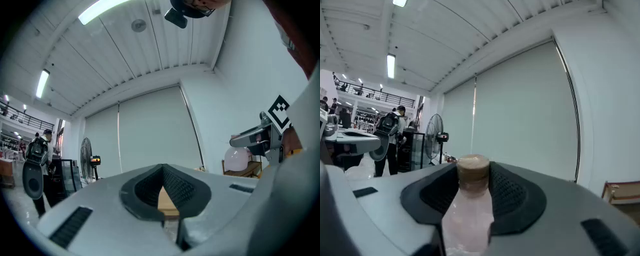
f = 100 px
Operator: which of the brown cap at column 473, row 169 and the spot at column 473, row 82 does the camera see from farther away
Robot: spot at column 473, row 82
Operator: depth of the spot at column 533, row 98
Measure in feet.
Robot: 4.1
Operator: Depth-wise, the spot at column 518, row 108 or the spot at column 408, row 68: which comes first?
Robot: spot at column 518, row 108
Operator: Is the camera closer to the spot at column 464, row 105 than to the spot at column 500, row 98?
Robot: no
Operator: What is the depth value of the spot at column 489, row 25, in feet?
Robot: 3.8
